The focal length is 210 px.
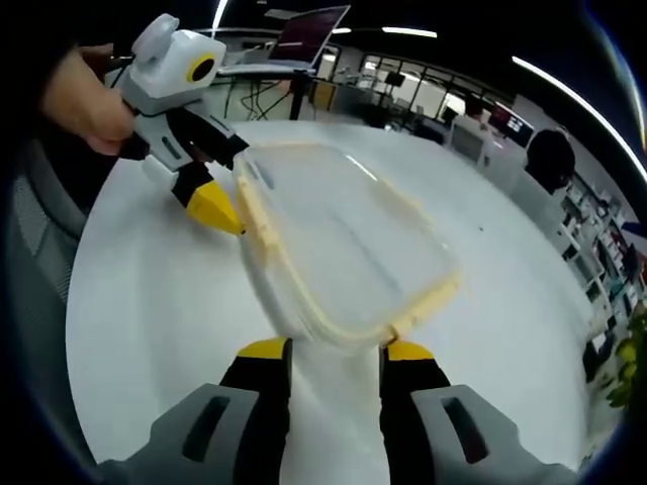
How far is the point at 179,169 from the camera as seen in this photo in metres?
0.11

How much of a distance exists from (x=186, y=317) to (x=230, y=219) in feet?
0.26

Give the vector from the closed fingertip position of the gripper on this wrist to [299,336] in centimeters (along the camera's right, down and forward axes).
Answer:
(-3.3, 0.6, 0.8)

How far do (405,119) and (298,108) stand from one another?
4495 millimetres

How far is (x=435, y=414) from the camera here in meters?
0.04

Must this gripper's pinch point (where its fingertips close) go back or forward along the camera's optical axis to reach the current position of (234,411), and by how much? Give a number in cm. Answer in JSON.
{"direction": "back", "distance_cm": 8.4}

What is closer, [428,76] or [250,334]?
[250,334]

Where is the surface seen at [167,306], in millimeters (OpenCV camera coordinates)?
(-121, 45, 119)

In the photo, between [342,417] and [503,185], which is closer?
[342,417]

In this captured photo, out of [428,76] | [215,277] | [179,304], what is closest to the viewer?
[179,304]

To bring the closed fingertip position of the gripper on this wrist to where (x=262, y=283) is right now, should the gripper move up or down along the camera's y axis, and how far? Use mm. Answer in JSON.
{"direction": "up", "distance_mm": 27}

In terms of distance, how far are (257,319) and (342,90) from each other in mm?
5151

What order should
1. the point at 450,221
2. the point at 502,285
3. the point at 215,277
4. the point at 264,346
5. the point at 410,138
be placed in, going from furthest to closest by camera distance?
the point at 410,138 > the point at 450,221 > the point at 502,285 > the point at 215,277 > the point at 264,346

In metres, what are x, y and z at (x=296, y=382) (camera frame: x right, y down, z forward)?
(-0.022, 0.085, 0.113)

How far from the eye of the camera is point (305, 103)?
13.189ft

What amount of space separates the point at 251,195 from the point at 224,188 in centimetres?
12.4

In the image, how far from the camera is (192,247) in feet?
0.53

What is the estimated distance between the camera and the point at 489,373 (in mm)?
135

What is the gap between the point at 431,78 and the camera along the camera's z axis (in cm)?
362.6

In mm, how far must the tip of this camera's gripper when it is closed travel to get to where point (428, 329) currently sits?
80

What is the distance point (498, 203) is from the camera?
512 mm

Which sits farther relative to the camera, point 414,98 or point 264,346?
point 414,98

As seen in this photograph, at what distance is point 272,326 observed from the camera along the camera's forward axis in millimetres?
136

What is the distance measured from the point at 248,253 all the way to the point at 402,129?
487.9cm

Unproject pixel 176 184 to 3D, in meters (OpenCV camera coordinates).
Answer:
(-0.107, -0.043, 0.116)

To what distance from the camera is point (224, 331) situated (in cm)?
12.3

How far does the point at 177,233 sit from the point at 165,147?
88mm
